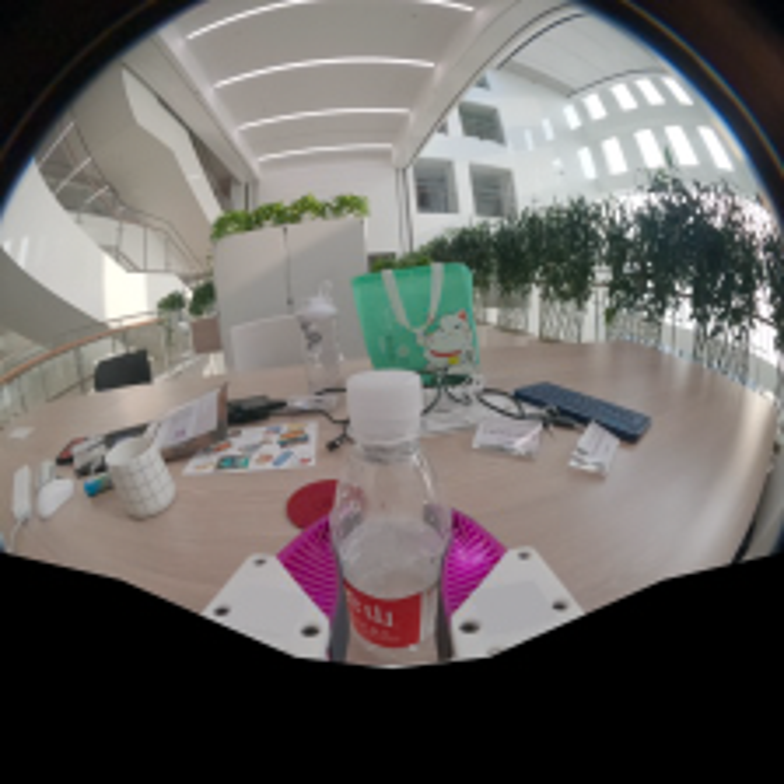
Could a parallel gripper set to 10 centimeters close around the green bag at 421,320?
no
